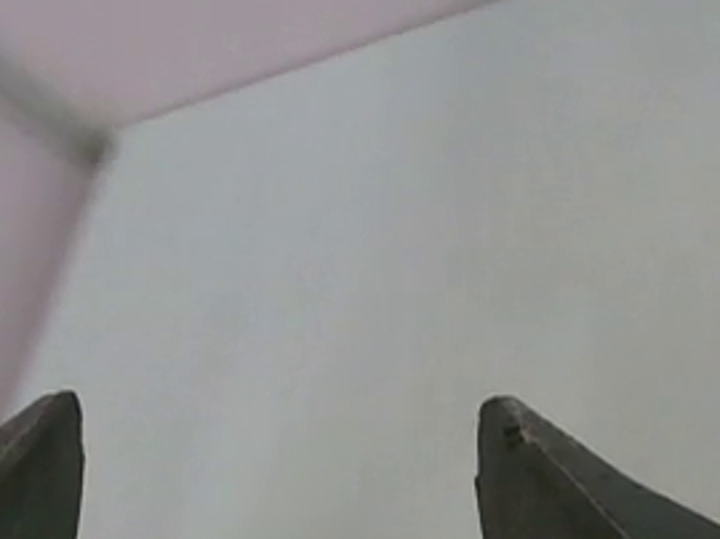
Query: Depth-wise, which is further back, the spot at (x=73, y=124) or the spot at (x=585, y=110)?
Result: the spot at (x=73, y=124)
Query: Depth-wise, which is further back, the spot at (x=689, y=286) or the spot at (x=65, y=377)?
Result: the spot at (x=65, y=377)
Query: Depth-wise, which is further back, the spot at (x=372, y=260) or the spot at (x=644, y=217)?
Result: the spot at (x=372, y=260)
